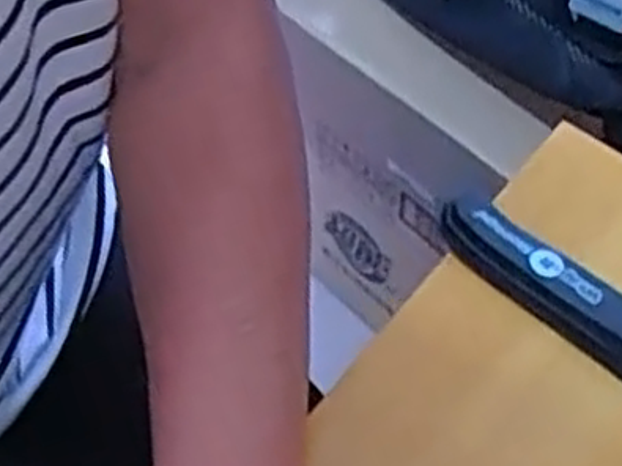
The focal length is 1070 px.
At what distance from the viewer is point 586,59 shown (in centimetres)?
65.8

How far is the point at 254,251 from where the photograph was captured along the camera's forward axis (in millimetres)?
342

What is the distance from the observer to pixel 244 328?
334mm

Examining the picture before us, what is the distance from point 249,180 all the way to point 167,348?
5.8 centimetres

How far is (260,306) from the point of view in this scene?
339 mm

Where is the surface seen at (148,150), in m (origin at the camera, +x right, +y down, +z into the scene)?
(-0.052, -0.027, 0.355)

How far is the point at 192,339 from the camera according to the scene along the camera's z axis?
333 mm

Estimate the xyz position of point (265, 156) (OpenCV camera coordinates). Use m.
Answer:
(-0.014, -0.025, 0.349)

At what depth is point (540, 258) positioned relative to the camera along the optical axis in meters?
0.393

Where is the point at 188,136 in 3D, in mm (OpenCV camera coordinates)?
(-39, -31, 349)

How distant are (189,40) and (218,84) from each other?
0.016 meters

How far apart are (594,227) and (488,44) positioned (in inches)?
9.98

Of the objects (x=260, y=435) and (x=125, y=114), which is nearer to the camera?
(x=260, y=435)

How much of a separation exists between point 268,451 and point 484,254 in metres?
0.125

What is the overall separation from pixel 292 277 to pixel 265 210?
2.4 centimetres

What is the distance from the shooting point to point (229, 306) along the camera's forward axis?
334 millimetres

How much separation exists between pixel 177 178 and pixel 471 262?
0.123 metres

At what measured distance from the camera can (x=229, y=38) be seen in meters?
0.349

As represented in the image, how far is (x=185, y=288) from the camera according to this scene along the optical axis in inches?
13.37
